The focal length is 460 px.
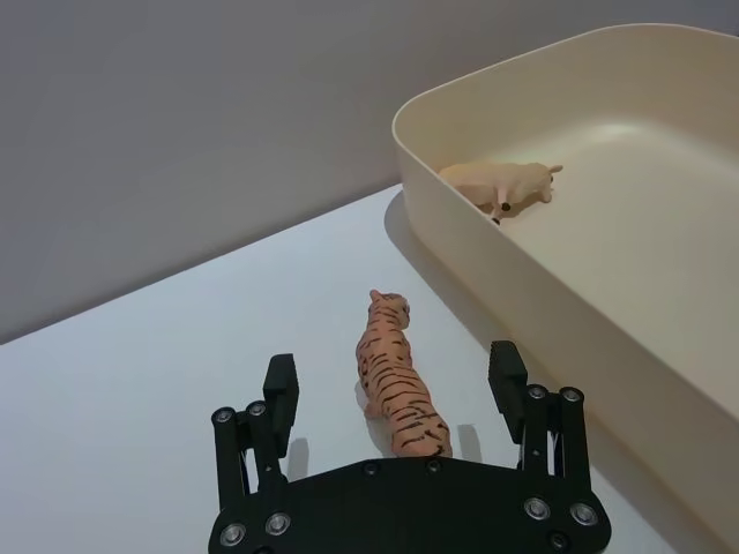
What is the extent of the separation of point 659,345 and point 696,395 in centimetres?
10.2

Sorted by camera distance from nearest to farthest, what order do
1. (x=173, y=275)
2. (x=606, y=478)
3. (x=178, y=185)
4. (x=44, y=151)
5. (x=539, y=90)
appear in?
(x=606, y=478) < (x=44, y=151) < (x=178, y=185) < (x=173, y=275) < (x=539, y=90)

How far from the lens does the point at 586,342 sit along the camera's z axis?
182 mm

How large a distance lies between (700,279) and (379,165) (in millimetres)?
218

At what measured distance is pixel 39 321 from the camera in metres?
0.274

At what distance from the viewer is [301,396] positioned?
23.9 centimetres

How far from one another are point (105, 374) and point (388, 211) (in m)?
0.208

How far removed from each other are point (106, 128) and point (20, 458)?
168mm

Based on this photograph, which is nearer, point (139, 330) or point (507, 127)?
point (139, 330)

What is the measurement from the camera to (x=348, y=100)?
0.298 metres

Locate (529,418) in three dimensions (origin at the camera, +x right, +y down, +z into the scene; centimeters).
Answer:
(5.1, 4.8, 14.8)

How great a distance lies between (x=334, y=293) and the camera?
285mm

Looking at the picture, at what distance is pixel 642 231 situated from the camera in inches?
11.53

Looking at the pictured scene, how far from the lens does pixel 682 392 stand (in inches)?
5.69

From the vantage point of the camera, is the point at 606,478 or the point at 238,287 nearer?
the point at 606,478

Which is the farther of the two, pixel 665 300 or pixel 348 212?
pixel 348 212

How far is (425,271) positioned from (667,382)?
6.46 inches

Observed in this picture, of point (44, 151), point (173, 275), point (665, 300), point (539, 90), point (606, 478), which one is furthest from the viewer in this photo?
point (539, 90)

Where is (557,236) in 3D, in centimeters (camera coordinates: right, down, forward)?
(12.0, -2.2, 29.4)

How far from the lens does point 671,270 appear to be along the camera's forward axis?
26.7cm

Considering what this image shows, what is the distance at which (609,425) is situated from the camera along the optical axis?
0.201 meters

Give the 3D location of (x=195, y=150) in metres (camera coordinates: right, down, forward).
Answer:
(-0.103, -0.070, 0.266)

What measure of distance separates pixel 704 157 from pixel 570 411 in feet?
0.943
